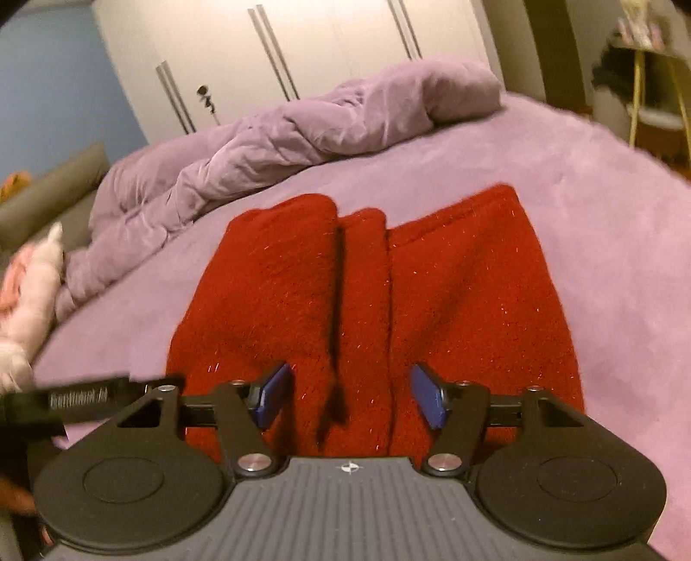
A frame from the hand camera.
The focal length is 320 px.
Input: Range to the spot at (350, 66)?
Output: Somewhere near 1549 mm.
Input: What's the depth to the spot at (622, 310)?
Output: 170 mm or so.
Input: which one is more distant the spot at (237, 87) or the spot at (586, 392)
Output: The more distant is the spot at (237, 87).
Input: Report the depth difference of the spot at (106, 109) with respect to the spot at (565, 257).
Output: Close to 1249 mm.
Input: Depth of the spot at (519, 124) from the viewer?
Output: I'd estimate 533 mm.
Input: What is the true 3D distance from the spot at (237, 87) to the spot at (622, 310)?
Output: Estimated: 2189 mm.
